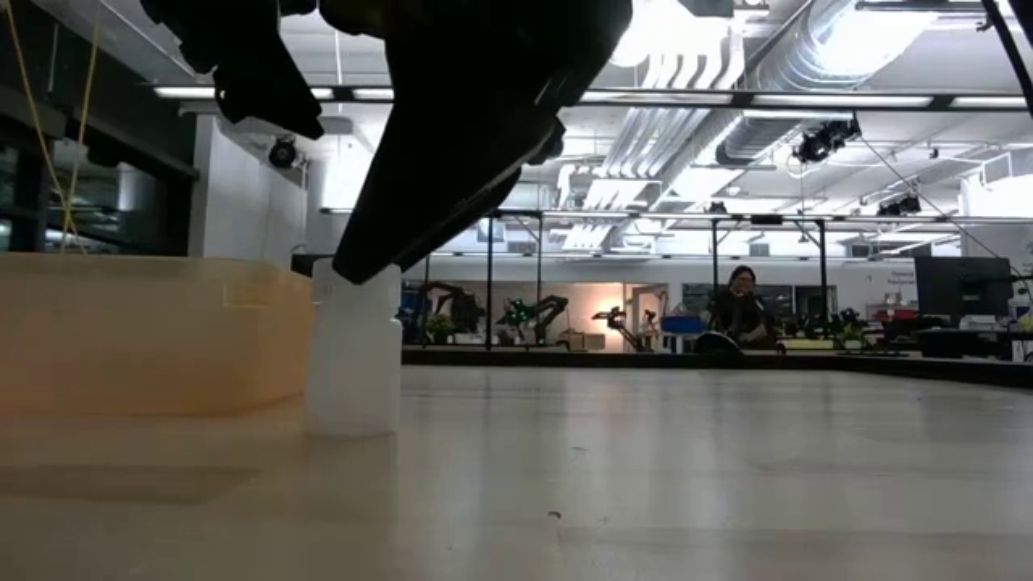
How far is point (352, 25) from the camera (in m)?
0.227
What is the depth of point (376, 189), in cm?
16.7
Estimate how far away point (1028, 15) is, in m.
0.348
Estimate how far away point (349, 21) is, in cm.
22.6
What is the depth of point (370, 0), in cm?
20.7
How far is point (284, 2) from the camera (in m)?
0.408
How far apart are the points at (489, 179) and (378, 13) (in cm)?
10.2
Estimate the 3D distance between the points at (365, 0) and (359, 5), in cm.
0.6
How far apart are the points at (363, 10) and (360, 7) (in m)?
0.002
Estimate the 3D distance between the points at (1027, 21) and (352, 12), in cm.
43.4
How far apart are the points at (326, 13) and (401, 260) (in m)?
0.106
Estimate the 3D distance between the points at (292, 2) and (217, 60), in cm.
10.2
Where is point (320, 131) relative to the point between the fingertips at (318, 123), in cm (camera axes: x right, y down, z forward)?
-0.6, 0.0, 1.9
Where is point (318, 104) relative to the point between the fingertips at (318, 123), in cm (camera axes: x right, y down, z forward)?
0.8, -0.7, -2.2
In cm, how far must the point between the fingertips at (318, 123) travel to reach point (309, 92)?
2.8
